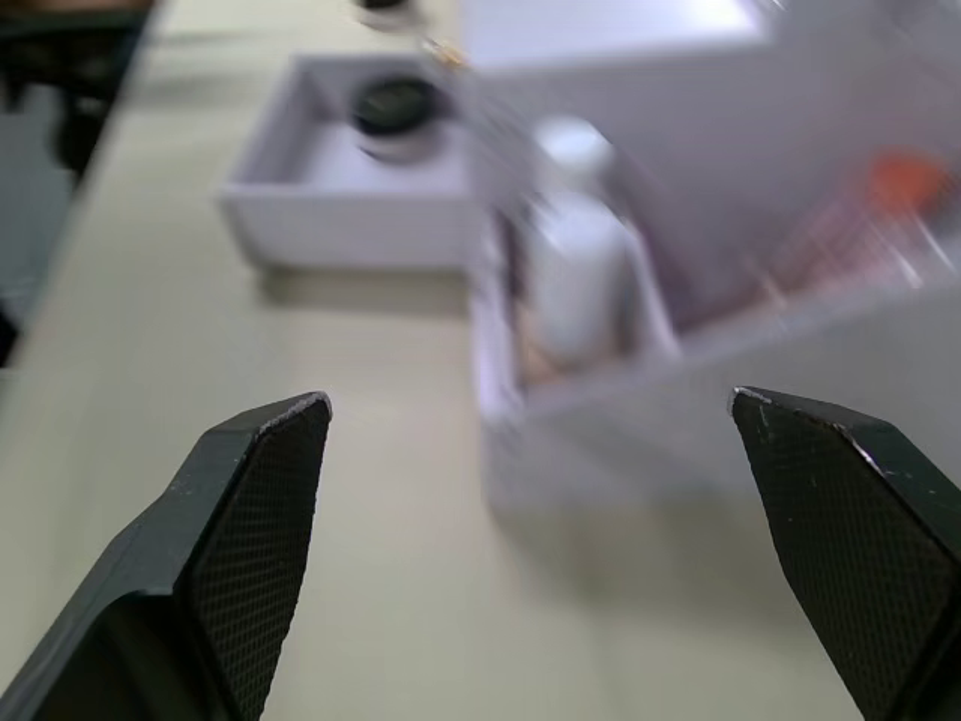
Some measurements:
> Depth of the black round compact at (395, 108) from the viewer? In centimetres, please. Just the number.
36.1
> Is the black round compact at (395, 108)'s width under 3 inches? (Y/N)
Y
